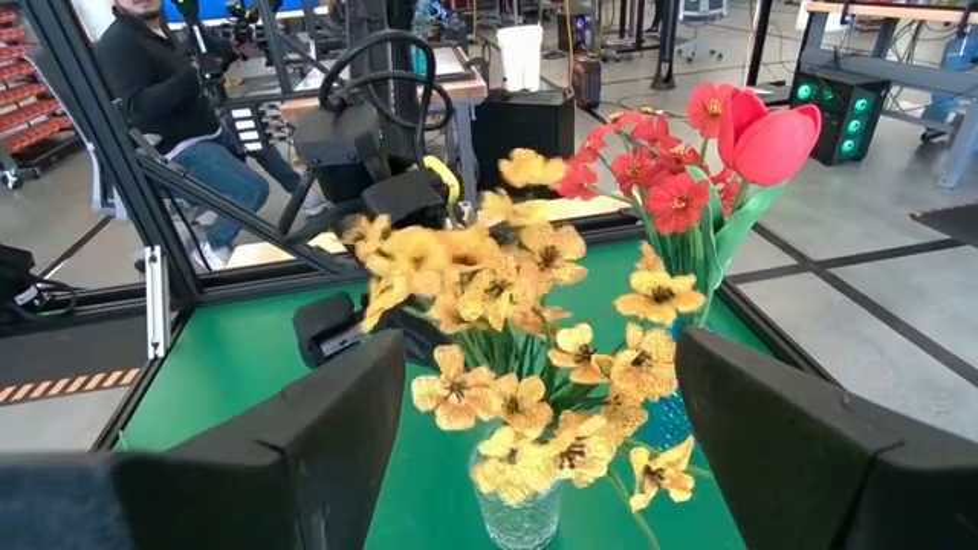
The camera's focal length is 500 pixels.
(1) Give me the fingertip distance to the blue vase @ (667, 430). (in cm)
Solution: 38.9 centimeters
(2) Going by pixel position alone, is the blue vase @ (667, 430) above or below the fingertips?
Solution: below
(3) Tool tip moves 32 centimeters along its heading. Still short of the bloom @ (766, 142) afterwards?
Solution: no
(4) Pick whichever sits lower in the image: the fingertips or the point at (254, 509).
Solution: the point at (254, 509)
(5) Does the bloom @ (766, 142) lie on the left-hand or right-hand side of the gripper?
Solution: right
